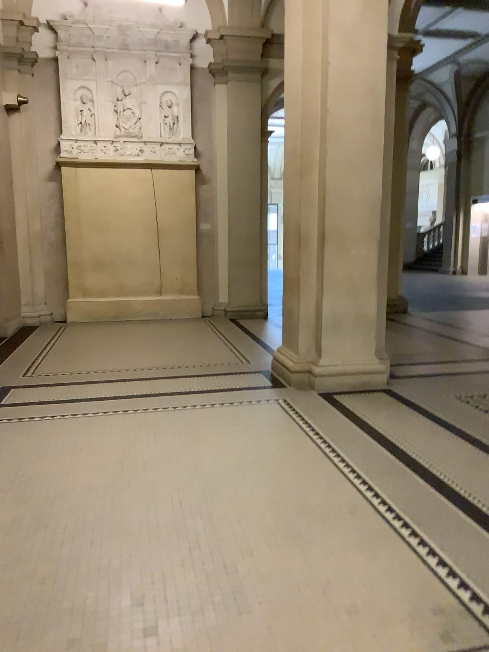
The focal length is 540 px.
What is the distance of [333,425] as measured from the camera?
407 cm

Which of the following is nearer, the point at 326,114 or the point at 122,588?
the point at 122,588

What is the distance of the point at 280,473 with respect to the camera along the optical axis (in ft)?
10.6

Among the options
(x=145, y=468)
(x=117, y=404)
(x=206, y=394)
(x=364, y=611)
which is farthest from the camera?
(x=206, y=394)

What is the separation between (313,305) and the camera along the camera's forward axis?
4.89 metres

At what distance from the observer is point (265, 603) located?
2.10m

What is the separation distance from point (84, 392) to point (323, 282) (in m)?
2.36

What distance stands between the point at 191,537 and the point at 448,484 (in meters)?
1.50

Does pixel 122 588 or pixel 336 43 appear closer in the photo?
pixel 122 588

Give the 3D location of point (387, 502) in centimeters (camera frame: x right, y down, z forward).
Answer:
(75, 94, 288)

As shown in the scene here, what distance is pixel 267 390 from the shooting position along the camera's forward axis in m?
4.97

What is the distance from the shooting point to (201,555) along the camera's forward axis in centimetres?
241

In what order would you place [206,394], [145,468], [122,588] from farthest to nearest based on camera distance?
1. [206,394]
2. [145,468]
3. [122,588]

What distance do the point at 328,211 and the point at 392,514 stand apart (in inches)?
113

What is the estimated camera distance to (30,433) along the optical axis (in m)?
3.93

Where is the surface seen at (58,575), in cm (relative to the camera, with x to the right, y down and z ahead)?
(-78, 105, 227)

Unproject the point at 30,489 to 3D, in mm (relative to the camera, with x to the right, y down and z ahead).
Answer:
(-1208, 927, 3045)

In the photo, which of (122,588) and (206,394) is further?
(206,394)

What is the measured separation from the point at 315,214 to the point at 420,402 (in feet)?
6.09

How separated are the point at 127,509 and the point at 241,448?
1.02 metres

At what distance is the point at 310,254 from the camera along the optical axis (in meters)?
4.74

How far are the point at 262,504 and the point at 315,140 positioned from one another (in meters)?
3.16

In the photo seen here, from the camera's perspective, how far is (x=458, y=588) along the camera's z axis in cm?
217
